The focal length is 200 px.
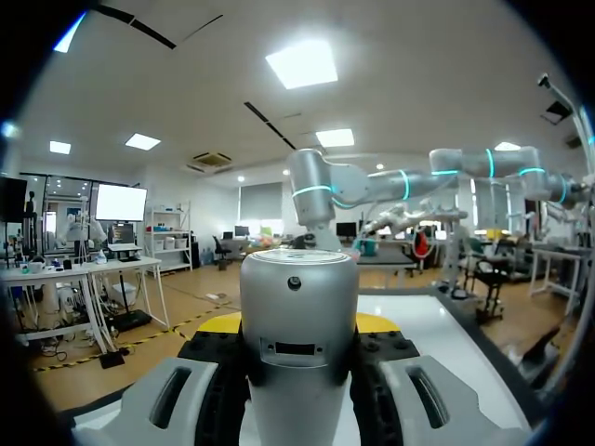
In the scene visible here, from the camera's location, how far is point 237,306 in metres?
2.435

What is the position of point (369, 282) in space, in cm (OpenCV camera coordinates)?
(124.3, 96.5, 339.5)

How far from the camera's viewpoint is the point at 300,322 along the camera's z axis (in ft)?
0.217

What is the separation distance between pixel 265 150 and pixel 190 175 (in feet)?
8.461

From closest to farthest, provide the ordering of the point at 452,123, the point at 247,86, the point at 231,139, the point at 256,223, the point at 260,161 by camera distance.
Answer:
the point at 247,86 < the point at 452,123 < the point at 231,139 < the point at 260,161 < the point at 256,223

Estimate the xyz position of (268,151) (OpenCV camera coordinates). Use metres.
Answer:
(-0.696, -1.603, 3.796)

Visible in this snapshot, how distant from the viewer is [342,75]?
1619mm

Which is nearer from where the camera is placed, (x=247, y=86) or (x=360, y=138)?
(x=247, y=86)

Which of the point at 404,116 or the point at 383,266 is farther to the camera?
the point at 404,116

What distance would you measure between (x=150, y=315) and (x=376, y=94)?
12.339 feet

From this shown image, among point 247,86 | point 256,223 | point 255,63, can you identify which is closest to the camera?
point 255,63

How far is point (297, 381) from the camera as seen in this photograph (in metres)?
0.064

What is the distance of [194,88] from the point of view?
159.0 centimetres

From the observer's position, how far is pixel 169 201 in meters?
4.173

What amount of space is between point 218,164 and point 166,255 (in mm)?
2589

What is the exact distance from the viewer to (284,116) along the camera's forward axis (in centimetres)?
250.0

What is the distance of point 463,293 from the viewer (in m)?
1.537

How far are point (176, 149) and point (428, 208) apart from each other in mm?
4156

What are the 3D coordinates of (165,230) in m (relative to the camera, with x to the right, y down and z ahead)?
(-3.104, 0.027, 3.689)

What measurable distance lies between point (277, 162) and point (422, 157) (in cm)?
335.8

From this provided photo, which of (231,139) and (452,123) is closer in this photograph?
(452,123)

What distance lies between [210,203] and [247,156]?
91.40 inches

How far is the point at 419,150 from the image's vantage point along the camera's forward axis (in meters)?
3.296
